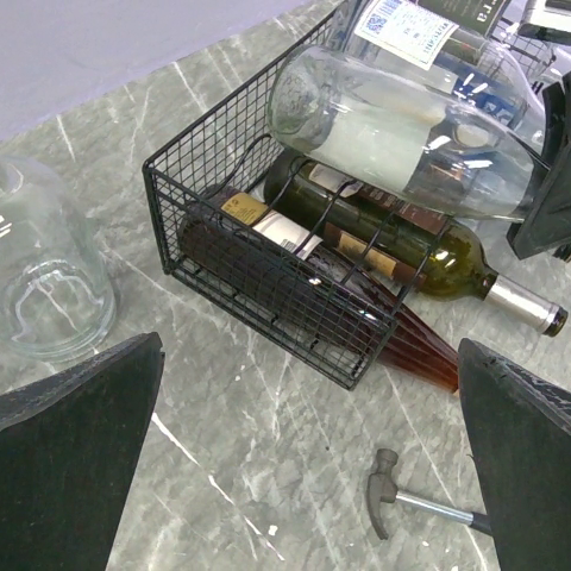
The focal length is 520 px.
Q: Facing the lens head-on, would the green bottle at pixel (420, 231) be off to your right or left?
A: left
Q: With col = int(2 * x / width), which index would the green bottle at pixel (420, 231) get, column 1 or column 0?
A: column 1
